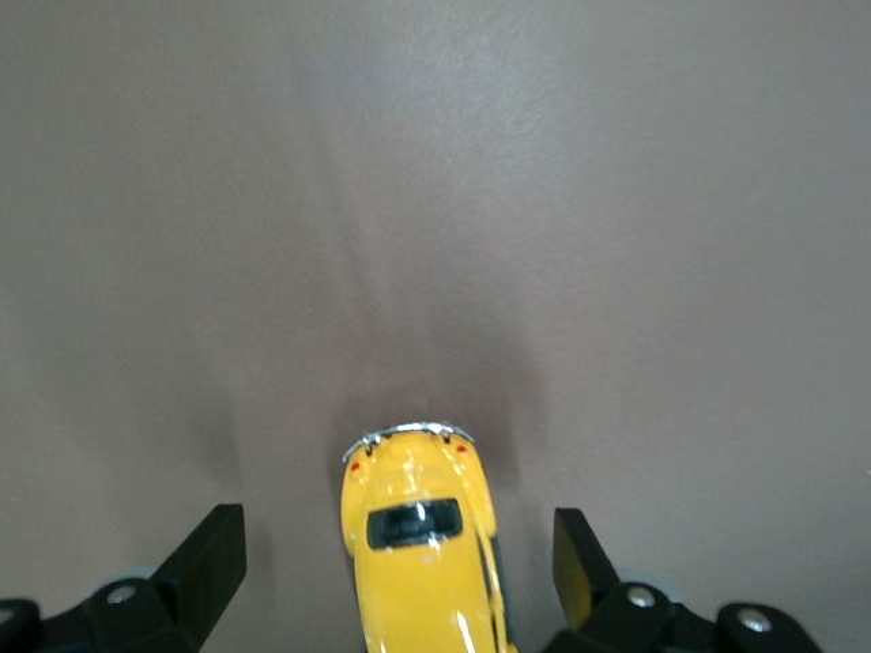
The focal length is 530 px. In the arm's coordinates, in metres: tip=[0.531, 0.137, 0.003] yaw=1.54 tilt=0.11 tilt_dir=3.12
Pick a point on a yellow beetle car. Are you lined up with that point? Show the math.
Yellow beetle car: at (418, 517)
Where the gripper would land: (404, 520)
Gap right in the image: about 0.006 m
Gap up in the image: about 0.006 m
Image right, in the arm's axes = (cos(yaw), sin(yaw)) = (cos(1.54), sin(1.54)) = (0.031, 1.000)
Image up, in the arm's axes = (-sin(yaw), cos(yaw)) = (-1.000, 0.031)
Move = gap right * image right + gap up * image up = 0.006 * (0.031, 1.000) + 0.006 * (-1.000, 0.031) = (-0.006, 0.006) m
New position = tip + move = (0.531, 0.137) + (-0.006, 0.006) = (0.525, 0.143) m
Length of the move = sqrt((-0.006)^2 + 0.006^2) = 0.008 m
Lined up (within 0.02 m)? 0.008 < 0.02, so yes
